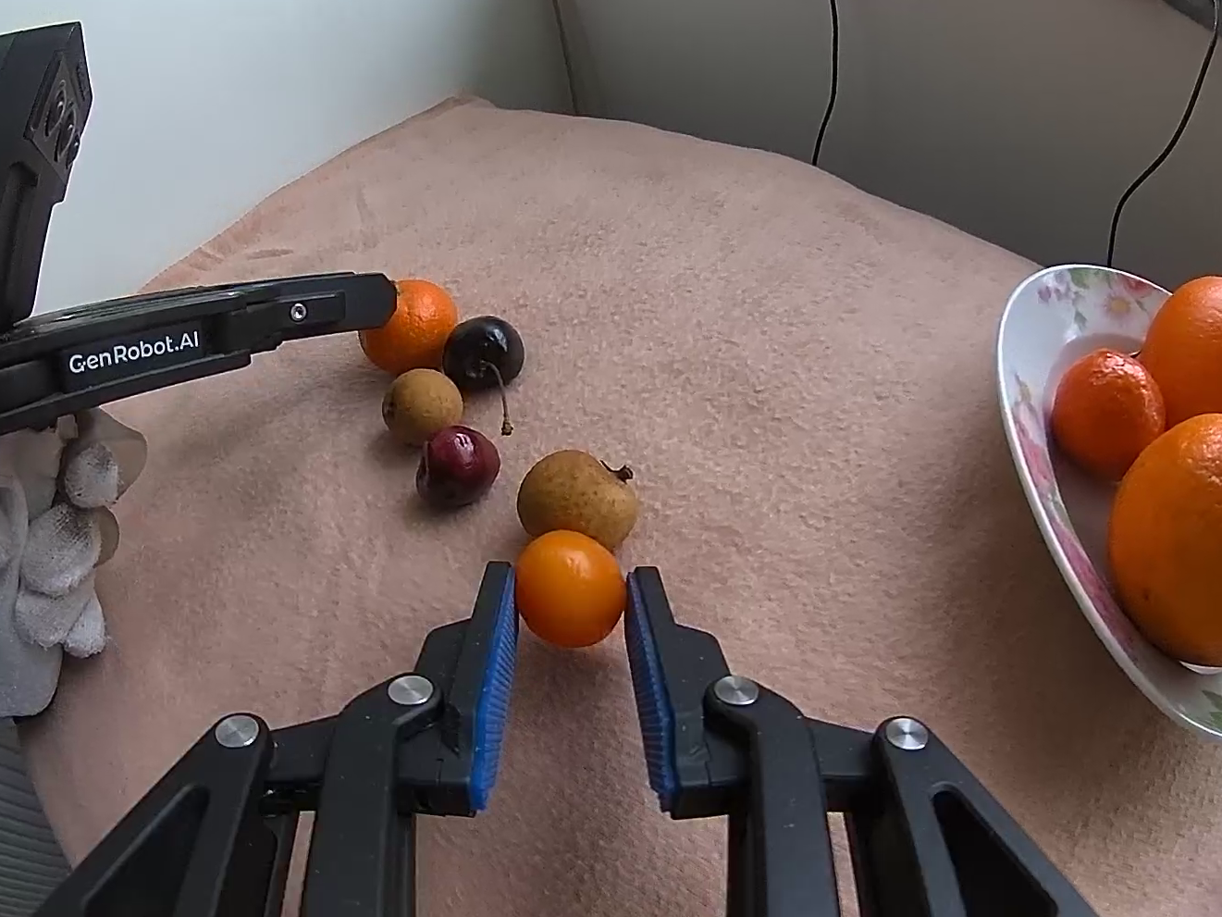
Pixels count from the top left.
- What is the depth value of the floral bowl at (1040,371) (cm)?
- About 13.5 centimetres.
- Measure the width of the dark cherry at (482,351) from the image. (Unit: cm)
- Probably around 2.9 centimetres.
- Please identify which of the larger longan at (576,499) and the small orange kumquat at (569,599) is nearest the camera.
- It looks like the small orange kumquat is nearer.
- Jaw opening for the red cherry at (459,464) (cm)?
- About 2.2 centimetres, judging by the image.
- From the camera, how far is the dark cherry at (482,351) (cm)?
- Looks like 18.7 centimetres.
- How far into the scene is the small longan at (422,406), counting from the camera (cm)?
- The depth is 17.4 centimetres.
